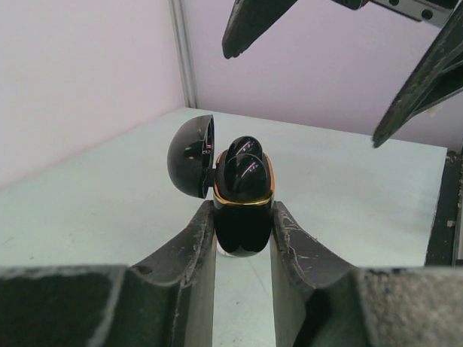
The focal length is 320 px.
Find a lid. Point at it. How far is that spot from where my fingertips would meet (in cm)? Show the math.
Where the fingertips would meet: pixel (247, 207), depth ≈ 14.9 cm
Lid: pixel (190, 156), depth ≈ 11.0 cm
Forward = object depth − fingertip depth = 11.0 − 14.9 = -3.9 cm
Right of the fingertips ≈ -1.9 cm
Down from the fingertips ≈ -2.2 cm
Distance = √(forward² + right² + down²) = √((-3.9)² + (-1.9)² + (-2.2)²) = 4.9 cm
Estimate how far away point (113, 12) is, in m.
0.72
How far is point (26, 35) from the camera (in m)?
0.59
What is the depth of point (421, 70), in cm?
12.9
